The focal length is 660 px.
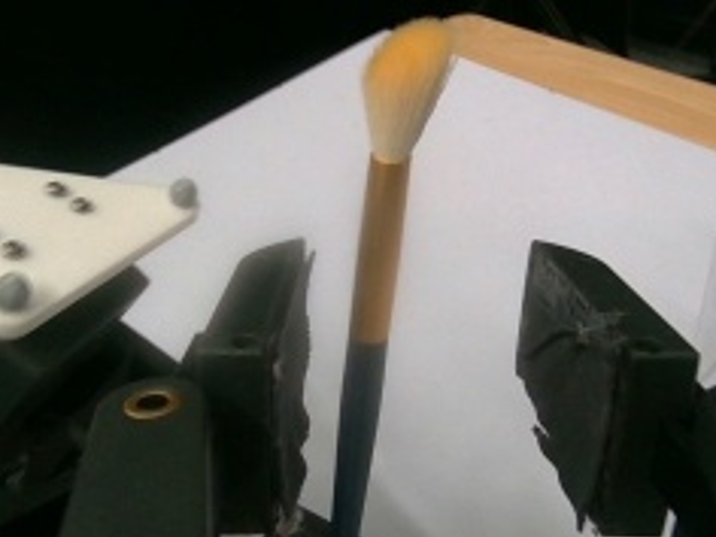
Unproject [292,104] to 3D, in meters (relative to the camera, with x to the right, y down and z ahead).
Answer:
(-0.055, -0.138, 0.555)

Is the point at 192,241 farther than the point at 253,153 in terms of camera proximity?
No

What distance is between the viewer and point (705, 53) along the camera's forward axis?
5.204 feet

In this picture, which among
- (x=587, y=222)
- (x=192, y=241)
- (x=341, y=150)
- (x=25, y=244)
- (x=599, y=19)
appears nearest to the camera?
(x=25, y=244)

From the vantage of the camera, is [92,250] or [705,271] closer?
[92,250]

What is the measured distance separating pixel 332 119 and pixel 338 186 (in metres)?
0.091

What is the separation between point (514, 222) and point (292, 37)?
979 mm

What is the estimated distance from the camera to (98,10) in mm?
993

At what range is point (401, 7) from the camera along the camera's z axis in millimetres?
1429

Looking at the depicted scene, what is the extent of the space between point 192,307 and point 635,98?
36.3 cm

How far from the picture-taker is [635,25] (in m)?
1.533

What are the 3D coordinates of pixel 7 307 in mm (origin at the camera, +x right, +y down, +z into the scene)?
(-65, 7, 122)

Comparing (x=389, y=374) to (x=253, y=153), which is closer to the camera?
(x=389, y=374)

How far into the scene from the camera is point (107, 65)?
1036 mm

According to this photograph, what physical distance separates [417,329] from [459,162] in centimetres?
14.9

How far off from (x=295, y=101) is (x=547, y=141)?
8.59 inches

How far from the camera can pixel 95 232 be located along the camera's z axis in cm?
13.5

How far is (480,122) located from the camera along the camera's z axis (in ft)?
1.588

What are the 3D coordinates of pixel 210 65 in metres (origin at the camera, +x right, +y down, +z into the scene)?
(-0.261, -0.360, 1.161)

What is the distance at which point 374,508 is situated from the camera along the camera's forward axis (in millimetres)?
284

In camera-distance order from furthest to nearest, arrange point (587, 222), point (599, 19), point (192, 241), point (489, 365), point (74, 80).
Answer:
point (599, 19) → point (74, 80) → point (192, 241) → point (587, 222) → point (489, 365)

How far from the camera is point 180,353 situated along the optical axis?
0.371 metres

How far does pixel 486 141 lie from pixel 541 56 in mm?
163
